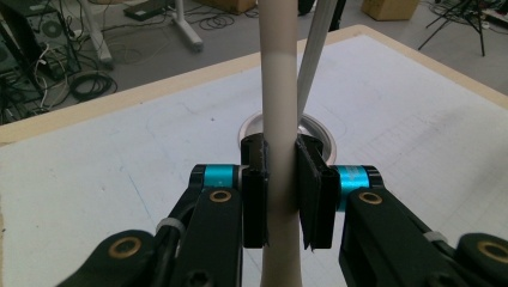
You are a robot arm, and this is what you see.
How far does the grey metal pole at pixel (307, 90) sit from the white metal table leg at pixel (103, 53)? about 161cm
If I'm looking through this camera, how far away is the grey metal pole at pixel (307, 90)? about 32cm
